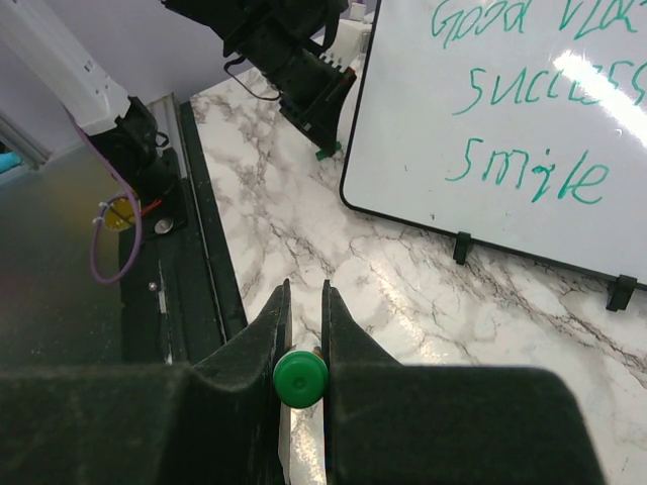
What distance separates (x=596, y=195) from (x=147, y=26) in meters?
0.76

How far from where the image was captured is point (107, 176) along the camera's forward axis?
2.325ft

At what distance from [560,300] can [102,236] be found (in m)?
0.62

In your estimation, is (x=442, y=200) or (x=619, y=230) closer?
(x=619, y=230)

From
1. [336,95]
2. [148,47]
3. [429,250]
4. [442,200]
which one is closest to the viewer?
[442,200]

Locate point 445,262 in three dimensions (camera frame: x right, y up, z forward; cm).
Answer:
(13.2, -1.9, 44.0)

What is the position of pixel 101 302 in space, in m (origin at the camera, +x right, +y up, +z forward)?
(-0.307, -0.079, 0.537)

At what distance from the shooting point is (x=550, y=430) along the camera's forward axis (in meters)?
0.03

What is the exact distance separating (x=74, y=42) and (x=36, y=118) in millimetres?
403

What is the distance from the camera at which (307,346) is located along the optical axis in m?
0.43

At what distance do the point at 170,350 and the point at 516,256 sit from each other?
0.40m

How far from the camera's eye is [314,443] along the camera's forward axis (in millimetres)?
368

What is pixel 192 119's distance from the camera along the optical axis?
750 millimetres

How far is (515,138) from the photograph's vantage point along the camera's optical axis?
38.3 centimetres

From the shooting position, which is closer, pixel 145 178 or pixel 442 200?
pixel 442 200

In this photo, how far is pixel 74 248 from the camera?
618 mm

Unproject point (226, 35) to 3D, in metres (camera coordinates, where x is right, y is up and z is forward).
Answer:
(-0.101, 0.213, 0.400)

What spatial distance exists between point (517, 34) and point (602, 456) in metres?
0.37

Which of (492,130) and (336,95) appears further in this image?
(336,95)

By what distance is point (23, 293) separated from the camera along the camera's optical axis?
1.932 feet

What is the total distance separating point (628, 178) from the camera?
341 mm

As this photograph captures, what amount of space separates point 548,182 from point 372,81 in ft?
0.71

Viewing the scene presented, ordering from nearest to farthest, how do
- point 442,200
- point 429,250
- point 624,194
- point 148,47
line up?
point 624,194 < point 442,200 < point 429,250 < point 148,47
